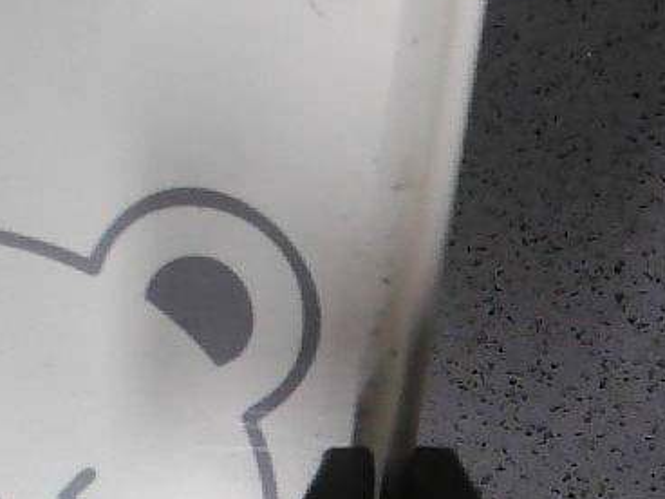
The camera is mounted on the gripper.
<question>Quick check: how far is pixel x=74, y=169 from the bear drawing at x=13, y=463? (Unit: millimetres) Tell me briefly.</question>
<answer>Taking depth into account, pixel x=74, y=169 and the bear drawing at x=13, y=463 are 49 mm apart.</answer>
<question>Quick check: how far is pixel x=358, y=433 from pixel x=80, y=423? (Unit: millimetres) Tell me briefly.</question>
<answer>Taking depth into account, pixel x=358, y=433 and pixel x=80, y=423 are 46 mm apart.</answer>
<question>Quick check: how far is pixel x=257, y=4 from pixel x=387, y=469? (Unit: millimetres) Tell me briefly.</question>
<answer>Taking depth into account, pixel x=257, y=4 and pixel x=387, y=469 are 72 mm apart.</answer>
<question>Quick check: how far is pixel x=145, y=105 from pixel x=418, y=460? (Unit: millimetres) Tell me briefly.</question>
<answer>Taking depth into account, pixel x=145, y=105 and pixel x=418, y=460 are 70 mm apart.</answer>
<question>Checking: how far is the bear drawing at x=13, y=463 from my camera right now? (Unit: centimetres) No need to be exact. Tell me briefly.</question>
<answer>In this image, the depth of the bear drawing at x=13, y=463 is roughly 15 cm.</answer>
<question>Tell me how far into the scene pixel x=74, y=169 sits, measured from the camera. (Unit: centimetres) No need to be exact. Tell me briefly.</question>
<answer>Pixel x=74, y=169 appears at a camera distance of 14 cm.</answer>
